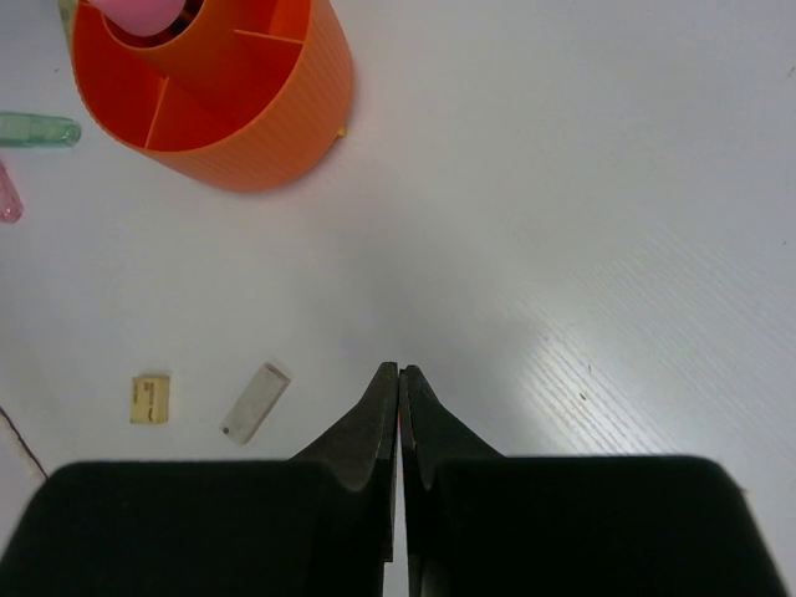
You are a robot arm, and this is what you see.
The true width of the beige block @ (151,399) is 1.0 inches.
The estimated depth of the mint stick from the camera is 15.1 inches.
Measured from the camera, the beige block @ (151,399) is 13.4 inches away.
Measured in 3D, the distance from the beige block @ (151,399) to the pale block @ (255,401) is 3.1 inches.
